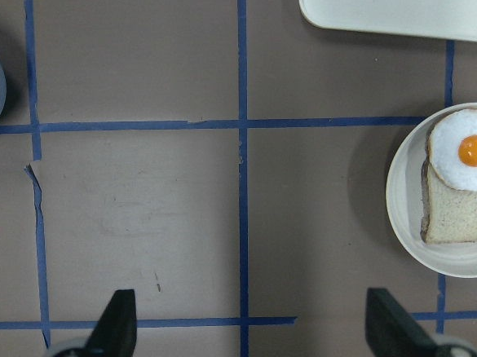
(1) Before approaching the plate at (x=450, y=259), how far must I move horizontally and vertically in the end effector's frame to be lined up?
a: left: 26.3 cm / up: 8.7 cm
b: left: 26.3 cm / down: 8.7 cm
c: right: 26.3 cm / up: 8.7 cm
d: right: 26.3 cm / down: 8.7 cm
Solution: d
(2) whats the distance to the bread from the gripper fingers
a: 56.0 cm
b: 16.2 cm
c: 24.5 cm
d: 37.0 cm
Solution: d
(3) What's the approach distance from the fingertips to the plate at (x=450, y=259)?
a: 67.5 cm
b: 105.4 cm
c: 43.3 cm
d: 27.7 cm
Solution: d
